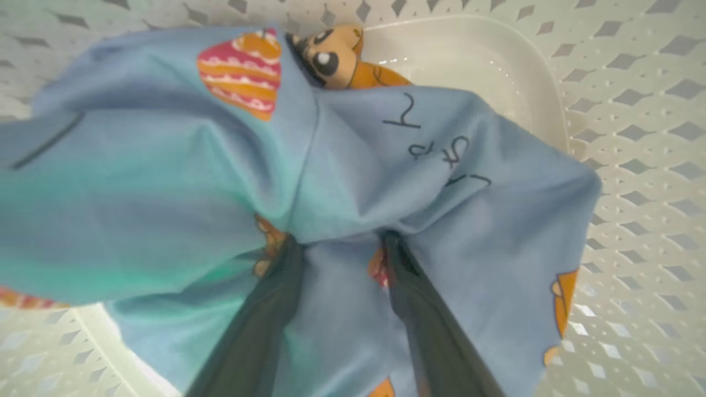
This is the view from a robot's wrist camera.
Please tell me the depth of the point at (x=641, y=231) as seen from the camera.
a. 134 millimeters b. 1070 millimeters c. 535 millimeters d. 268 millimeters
a. 134 millimeters

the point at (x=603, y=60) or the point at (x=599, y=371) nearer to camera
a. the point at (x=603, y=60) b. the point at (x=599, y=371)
a. the point at (x=603, y=60)

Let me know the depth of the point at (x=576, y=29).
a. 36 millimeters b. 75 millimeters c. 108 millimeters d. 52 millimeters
c. 108 millimeters

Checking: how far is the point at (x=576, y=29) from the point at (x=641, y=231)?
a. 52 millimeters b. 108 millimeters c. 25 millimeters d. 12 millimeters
b. 108 millimeters

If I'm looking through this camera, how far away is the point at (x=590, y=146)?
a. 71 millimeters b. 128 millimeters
b. 128 millimeters

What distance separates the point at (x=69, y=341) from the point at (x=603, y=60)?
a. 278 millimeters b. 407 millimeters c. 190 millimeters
a. 278 millimeters

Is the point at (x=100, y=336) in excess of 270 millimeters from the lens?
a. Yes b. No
b. No

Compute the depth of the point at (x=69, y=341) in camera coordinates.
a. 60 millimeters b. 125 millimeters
b. 125 millimeters

